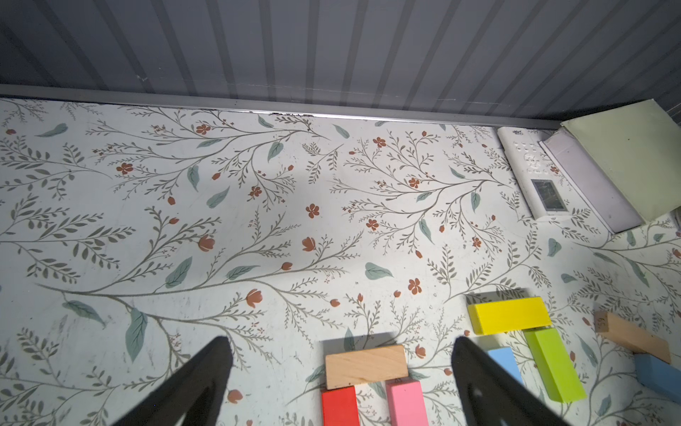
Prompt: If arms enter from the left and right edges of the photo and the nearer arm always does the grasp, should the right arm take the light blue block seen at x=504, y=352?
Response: Yes

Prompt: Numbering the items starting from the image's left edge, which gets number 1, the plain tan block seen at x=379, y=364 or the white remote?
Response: The plain tan block

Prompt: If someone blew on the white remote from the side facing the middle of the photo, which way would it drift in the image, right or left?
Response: Right

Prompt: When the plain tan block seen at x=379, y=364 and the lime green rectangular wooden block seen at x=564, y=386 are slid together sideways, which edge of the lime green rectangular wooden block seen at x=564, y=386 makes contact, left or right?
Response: Left

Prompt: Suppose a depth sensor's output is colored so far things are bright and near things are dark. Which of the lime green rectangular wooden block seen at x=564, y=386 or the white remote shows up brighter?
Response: The white remote

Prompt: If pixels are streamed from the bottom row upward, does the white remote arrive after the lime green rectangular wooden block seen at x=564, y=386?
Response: Yes

